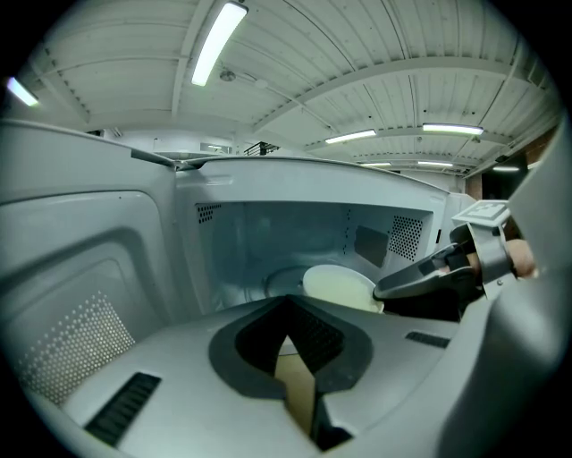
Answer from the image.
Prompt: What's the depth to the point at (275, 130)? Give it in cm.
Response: Close to 310.7 cm.

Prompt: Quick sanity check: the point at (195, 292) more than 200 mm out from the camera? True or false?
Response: False.

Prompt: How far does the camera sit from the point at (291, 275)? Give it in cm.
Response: About 31.0 cm from the camera.

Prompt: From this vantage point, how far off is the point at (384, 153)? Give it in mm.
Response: It's 3933 mm away.

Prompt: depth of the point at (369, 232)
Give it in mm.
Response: 278 mm or so.

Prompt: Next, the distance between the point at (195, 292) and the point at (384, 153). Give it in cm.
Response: Looks like 607.0 cm.

